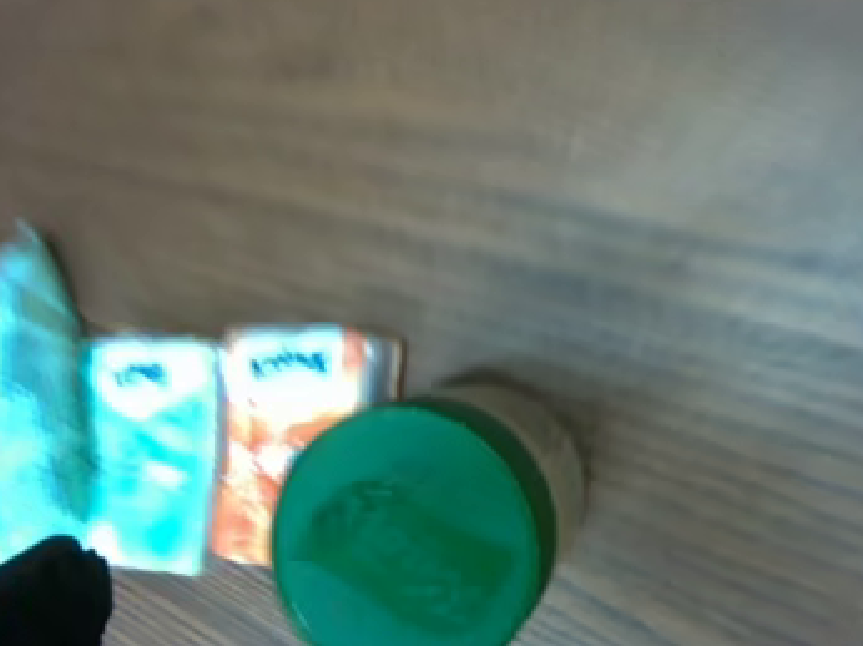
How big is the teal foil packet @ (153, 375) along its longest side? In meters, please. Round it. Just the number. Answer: 0.07
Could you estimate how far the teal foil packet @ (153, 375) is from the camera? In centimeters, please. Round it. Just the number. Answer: 26
